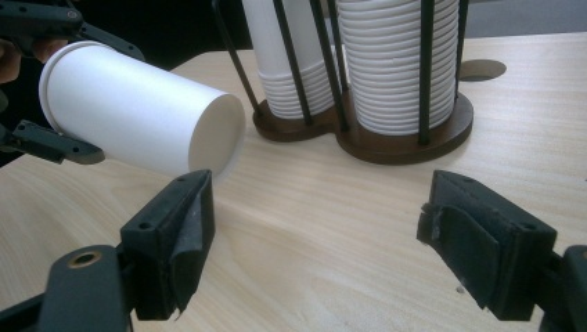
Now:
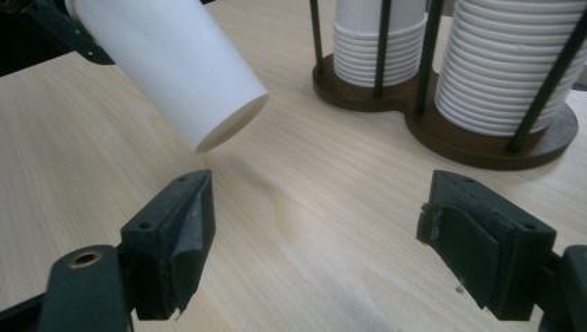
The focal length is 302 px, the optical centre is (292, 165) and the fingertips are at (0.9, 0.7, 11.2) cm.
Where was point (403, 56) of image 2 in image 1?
[319, 87]
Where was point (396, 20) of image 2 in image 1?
[303, 59]
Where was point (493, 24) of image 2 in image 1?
[369, 47]
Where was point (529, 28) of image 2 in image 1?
[393, 45]
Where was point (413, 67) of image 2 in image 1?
[333, 93]
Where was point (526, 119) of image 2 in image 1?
[422, 116]
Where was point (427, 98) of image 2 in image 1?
[346, 116]
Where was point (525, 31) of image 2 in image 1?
[392, 48]
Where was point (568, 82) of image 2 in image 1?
[442, 80]
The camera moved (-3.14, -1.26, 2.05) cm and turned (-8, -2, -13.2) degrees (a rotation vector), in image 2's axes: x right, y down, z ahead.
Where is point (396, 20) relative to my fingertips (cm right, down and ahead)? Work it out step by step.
Same point in image 1: (303, 59)
Lens distortion: small
Without the rotation = (303, 59) rotated by (8, 2, 13.2) degrees = (345, 16)
Disparity in x = 345 - 396 = -51 px
Pixels from centre = 345 - 292 = 53 px
Depth = (focal length × move right - pixels from centre × move ahead) / disparity = (302 × (-3.14) - 53 × 2.05) / (-51) = (-948.28 - 108.65) / (-51) = -1056.93 / (-51) = 20.7 cm
Right of the camera = (x - centre x) × depth / focal length = (396 - 292) × 20.7 / 302 = 7.1 cm
Down from the camera = (y - centre y) × depth / focal length = (20 - 165) × 20.7 / 302 = -9.9 cm
From the fingertips = (right, down, depth) - fingertips = (7.1, -9.9, 20.7) - (0.9, 0.7, 11.2) = (6.2, -10.6, 9.5) cm
Between the fingers? no
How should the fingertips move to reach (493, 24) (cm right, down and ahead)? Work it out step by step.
Same point in image 1: (369, 47)
Lens distortion: small
Without the rotation = (369, 47) rotated by (8, 2, 13.2) degrees = (418, 18)
Disparity in x = 418 - 493 = -75 px
Pixels from centre = 418 - 292 = 126 px
Depth = (focal length × move right - pixels from centre × move ahead) / disparity = (302 × (-3.14) - 126 × 2.05) / (-75) = (-948.28 - 258.3) / (-75) = -1206.58 / (-75) = 16.1 cm
Right of the camera ≈ 10.8 cm
Down from the camera ≈ -7.7 cm
From the fingertips = (right, down, depth) - fingertips = (10.8, -7.7, 16.1) - (0.9, 0.7, 11.2) = (9.9, -8.4, 4.9) cm
Between the fingers? no
